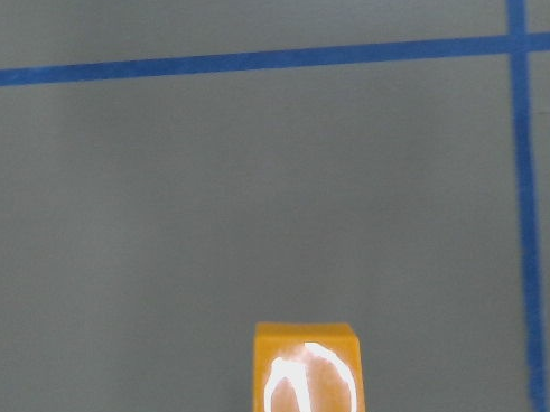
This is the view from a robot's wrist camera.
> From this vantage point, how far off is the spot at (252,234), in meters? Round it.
roughly 0.29 m
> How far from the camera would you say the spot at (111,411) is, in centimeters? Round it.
roughly 31 cm
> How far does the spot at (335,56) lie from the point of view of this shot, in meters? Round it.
roughly 0.29 m
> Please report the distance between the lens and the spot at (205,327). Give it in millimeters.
roughly 298 mm
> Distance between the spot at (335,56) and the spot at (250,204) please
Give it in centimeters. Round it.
roughly 10 cm
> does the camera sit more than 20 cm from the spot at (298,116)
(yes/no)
yes
